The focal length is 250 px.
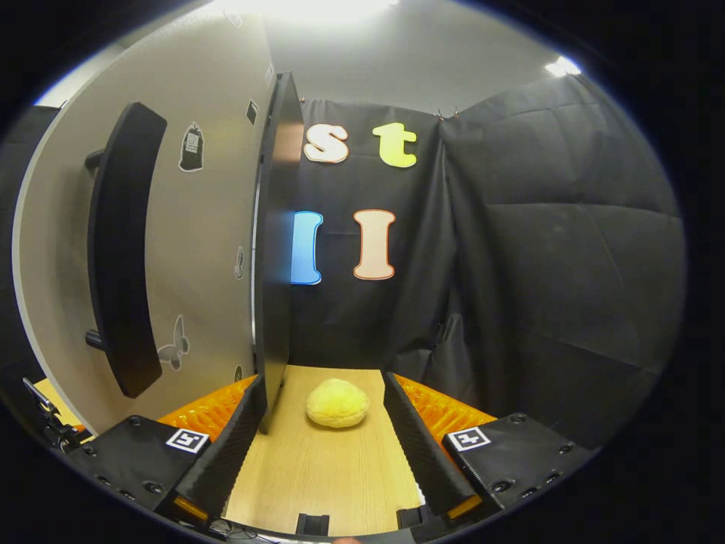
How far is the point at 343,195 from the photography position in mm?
875

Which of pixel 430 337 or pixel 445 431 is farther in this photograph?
pixel 430 337

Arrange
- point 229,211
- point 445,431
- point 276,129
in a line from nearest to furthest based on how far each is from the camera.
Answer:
point 445,431
point 229,211
point 276,129

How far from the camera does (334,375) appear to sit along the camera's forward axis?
76.1 centimetres

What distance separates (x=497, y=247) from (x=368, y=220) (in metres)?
0.481

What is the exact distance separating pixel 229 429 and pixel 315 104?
4.105 ft

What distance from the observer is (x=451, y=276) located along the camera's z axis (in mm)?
898

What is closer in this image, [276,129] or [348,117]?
[276,129]

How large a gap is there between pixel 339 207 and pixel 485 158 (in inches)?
23.39

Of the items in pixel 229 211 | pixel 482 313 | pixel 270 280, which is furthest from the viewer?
pixel 482 313

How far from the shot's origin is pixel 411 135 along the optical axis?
0.905m

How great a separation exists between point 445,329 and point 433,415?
0.877m

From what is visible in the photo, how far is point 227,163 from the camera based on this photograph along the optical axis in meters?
0.219

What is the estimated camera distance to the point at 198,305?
0.197 metres

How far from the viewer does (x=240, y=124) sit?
0.224m

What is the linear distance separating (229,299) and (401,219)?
2.540 ft

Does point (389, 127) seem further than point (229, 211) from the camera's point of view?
Yes

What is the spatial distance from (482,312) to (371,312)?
42.3 centimetres

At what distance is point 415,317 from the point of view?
93.3 cm

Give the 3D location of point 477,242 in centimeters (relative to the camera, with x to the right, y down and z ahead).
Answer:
(40.3, -11.4, 76.3)

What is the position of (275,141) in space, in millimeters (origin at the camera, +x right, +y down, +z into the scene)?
(-135, -248, 326)

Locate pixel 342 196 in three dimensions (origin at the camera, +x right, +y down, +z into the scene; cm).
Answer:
(-6.9, -32.8, 87.4)

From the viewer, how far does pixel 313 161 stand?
84.4cm
